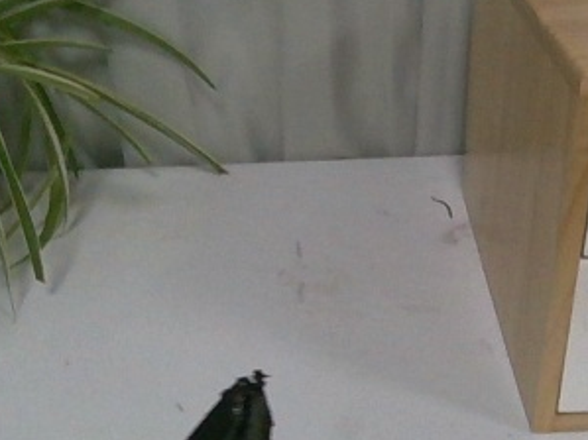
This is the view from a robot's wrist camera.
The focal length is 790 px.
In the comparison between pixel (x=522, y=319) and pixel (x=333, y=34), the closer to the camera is pixel (x=522, y=319).
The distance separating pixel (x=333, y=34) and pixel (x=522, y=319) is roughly 0.291 m.
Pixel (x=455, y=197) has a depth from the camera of 0.621 m.
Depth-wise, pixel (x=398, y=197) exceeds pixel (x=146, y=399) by 0.167 m.
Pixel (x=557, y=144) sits 0.339 m from the camera.
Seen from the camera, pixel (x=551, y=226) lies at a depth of 0.355 m.
